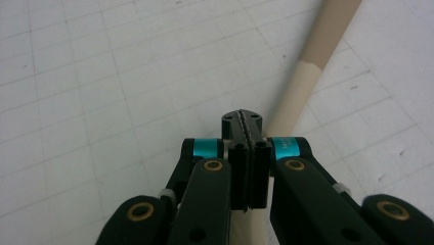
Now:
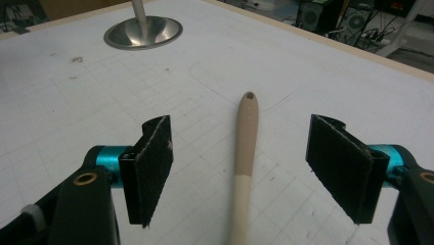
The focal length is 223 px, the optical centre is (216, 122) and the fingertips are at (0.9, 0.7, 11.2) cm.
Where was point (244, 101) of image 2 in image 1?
out of view
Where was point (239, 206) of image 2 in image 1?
[290, 99]
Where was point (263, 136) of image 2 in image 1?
[360, 26]
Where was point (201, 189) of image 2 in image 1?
[244, 69]
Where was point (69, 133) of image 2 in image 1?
out of view
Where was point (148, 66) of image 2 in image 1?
out of view
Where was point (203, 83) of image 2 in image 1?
out of view
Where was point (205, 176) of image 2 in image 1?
[255, 54]
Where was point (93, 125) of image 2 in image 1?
out of view
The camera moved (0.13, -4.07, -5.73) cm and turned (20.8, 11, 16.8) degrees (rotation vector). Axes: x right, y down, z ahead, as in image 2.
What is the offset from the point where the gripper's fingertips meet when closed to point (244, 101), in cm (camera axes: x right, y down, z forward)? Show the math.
In image 1: out of view, so can't triangulate
Depth by eye ≈ 25.6 cm
Right of the camera = (x - centre x) × depth / focal length = (244 - 216) × 25.6 / 223 = 3.2 cm
Down from the camera = (y - centre y) × depth / focal length = (101 - 122) × 25.6 / 223 = -2.4 cm
Offset = (right, down, depth) - fingertips = (3.2, -2.4, 25.6) - (0.9, 0.7, 11.2) = (2.3, -3.1, 14.4) cm
Between the fingers? no
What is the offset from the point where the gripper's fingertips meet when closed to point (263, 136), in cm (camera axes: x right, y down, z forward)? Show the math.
In image 1: (360, 26)
Lens distortion: small
With the camera's turn undone = (360, 26) rotated by (-20.8, -11, -16.8) degrees = (279, 91)
Disparity in y = 91 - 136 = -45 px
Pixels from centre = 91 - 122 = -31 px
Depth = (focal length × move down - pixels from centre × move ahead) / disparity = (223 × (-4.07) - (-31) × (-5.73)) / (-45) = (-907.61 - 177.63) / (-45) = -1085.24 / (-45) = 24.1 cm
Right of the camera = (x - centre x) × depth / focal length = (263 - 216) × 24.1 / 223 = 5.1 cm
Down from the camera = (y - centre y) × depth / focal length = (136 - 122) × 24.1 / 223 = 1.5 cm
Offset = (right, down, depth) - fingertips = (5.1, 1.5, 24.1) - (0.9, 0.7, 11.2) = (4.2, 0.8, 12.9) cm
Between the fingers? no
